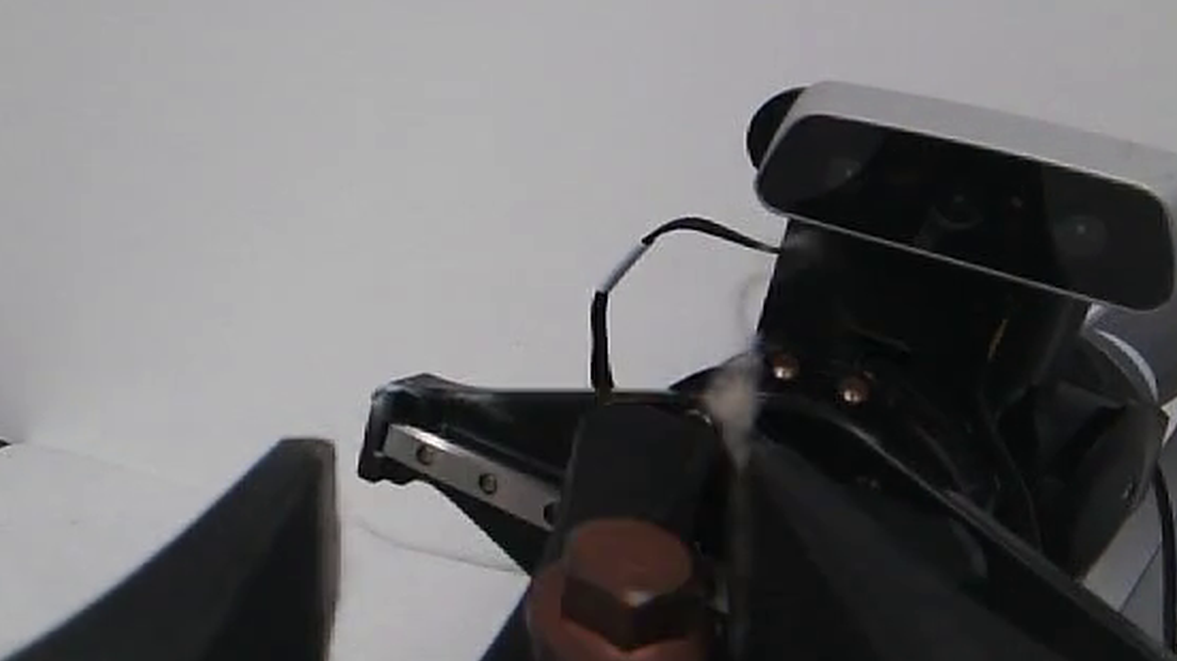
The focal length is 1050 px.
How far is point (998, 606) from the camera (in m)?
0.161
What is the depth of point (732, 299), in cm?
64.9
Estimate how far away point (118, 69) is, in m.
0.665
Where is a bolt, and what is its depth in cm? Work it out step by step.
Location: (630, 589)
Endpoints: (563, 584), (698, 584)
Span in the image = 698 - 563 = 135 px
Real span ≈ 1.6 cm
Depth = focal length · real span / span in the image = 1050 · 1.6 / 135 = 12.4 cm
